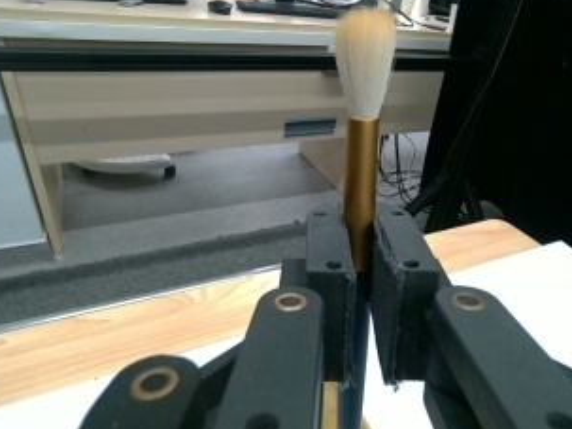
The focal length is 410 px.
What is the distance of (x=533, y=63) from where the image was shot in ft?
4.231

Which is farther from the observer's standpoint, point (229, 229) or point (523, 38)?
point (229, 229)

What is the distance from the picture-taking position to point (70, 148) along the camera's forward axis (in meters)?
1.242

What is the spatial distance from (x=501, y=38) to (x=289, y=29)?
65.4 cm

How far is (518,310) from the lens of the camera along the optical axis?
43.4cm

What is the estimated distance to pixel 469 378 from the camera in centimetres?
5.6

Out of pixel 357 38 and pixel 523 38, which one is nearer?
pixel 357 38

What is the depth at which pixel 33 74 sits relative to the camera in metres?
1.103

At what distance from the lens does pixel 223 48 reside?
119.0cm

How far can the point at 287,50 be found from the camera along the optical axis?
1263 mm

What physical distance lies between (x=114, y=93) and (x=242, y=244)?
63.6 centimetres

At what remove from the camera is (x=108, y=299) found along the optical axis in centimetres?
123.4

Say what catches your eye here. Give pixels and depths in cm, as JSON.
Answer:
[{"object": "brush", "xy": [361, 176], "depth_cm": 9.4}]

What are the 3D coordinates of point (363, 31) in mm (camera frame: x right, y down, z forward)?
(16, -38, 84)

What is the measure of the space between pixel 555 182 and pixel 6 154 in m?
1.658

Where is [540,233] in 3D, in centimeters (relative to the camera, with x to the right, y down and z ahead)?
(90.9, 6.8, 139.8)

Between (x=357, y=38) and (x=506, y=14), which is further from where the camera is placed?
(x=506, y=14)

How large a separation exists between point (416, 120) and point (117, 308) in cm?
156.8
